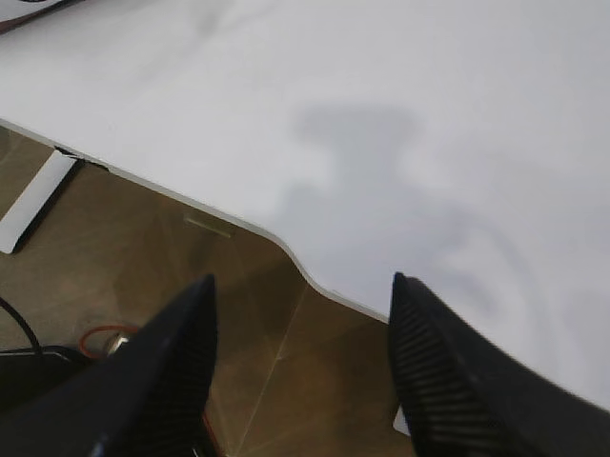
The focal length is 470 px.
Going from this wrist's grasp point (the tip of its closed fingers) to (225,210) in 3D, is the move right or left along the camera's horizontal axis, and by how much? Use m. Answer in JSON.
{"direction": "left", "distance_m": 0.064}

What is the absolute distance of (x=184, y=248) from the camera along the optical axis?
123.7 centimetres

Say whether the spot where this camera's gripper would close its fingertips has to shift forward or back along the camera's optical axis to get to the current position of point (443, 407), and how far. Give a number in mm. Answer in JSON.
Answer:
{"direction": "back", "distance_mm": 38}

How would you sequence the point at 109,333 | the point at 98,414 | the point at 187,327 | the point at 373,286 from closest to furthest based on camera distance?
the point at 98,414, the point at 187,327, the point at 373,286, the point at 109,333

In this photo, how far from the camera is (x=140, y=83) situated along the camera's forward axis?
1.338 ft

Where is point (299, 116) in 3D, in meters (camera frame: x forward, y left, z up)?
(0.408, 0.006, 0.083)

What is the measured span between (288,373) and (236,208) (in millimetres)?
868

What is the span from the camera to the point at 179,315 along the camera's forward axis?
3.77 inches

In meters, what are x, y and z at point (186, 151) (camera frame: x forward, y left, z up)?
(0.387, 0.100, 0.049)

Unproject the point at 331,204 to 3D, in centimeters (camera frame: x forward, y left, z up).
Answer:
(38.0, -2.0, 0.6)

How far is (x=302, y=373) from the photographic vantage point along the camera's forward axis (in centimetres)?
114.6

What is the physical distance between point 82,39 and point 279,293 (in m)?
0.89

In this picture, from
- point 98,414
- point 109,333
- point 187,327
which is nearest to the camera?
point 98,414

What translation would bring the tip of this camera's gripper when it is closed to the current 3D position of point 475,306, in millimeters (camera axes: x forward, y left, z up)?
(236, -129, -47)

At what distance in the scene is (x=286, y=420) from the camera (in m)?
1.11

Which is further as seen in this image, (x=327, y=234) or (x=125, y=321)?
(x=125, y=321)

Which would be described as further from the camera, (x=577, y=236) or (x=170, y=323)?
(x=577, y=236)

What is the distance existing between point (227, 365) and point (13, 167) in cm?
79.7

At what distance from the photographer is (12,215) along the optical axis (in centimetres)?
121.6

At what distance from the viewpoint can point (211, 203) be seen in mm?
372

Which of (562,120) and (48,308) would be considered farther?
(48,308)

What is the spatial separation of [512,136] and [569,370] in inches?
7.77

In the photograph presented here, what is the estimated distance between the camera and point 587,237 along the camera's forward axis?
15.21 inches

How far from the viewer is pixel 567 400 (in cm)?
6.9

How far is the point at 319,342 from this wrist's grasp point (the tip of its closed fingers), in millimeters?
1100

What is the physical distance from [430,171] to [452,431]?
1.105 ft

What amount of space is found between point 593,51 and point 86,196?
3.932 feet
